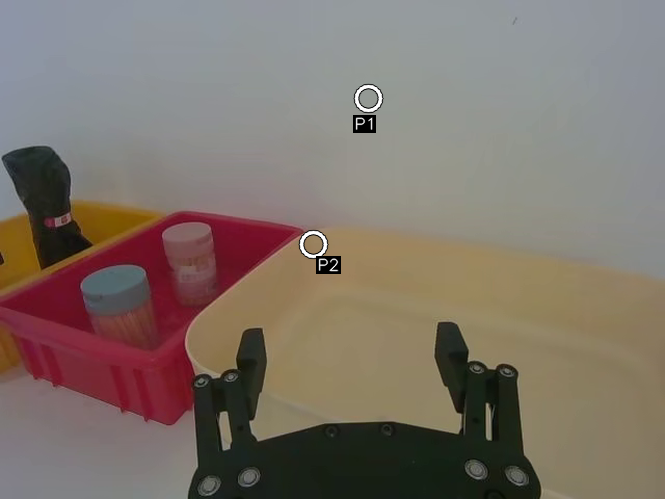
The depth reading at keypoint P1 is 40 cm.
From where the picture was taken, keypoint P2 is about 44 cm away.
